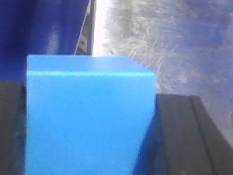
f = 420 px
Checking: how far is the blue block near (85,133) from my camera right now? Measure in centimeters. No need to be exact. Roughly 11 centimeters from the viewpoint.
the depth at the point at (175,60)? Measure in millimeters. Depth: 426 millimeters.
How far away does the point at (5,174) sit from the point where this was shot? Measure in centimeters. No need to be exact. About 8 centimeters.
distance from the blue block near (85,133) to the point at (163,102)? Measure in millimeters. About 22 millimeters apart.
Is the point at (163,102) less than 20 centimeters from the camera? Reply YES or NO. YES.
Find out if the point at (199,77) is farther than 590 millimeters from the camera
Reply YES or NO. NO.
